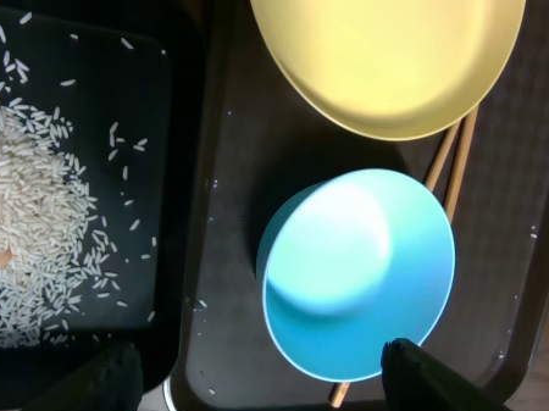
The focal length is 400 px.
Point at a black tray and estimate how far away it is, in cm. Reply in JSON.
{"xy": [138, 89], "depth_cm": 20.3}
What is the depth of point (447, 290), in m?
0.24
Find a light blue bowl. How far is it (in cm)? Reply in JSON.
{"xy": [355, 257], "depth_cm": 26.2}
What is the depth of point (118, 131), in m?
0.20
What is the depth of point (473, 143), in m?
0.28
